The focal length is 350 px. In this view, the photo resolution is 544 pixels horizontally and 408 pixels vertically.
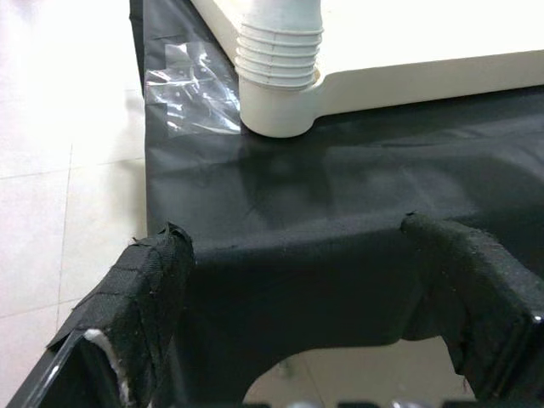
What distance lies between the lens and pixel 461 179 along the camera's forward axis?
0.232 meters

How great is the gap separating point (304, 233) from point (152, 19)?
332mm

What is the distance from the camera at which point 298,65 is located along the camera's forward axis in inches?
8.20

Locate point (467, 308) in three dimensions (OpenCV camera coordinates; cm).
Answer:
(4.2, 2.3, 7.5)

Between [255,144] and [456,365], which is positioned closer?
[456,365]

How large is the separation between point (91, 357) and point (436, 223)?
8.7cm

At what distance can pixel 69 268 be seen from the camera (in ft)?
2.927

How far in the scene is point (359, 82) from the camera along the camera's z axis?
24.8 centimetres

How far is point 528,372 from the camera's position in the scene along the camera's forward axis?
65 mm

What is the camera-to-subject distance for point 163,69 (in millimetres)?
314

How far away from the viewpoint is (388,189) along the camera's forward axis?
22.3cm

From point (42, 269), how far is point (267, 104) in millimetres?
912

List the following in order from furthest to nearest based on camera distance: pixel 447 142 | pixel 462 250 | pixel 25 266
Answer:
pixel 25 266 > pixel 447 142 > pixel 462 250

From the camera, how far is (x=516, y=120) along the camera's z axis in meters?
0.282

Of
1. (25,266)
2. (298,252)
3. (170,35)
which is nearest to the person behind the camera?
(298,252)

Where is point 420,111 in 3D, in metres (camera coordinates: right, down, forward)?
(0.121, -0.077, 0.282)

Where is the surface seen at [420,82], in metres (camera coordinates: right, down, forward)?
(0.114, -0.096, 0.266)

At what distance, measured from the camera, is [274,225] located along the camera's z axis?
20.2cm

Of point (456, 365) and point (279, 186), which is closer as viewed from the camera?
point (456, 365)

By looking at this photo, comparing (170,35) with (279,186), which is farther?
(170,35)

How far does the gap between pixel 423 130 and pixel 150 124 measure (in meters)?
0.210

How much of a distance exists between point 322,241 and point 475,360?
125 mm

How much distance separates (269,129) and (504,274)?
194mm
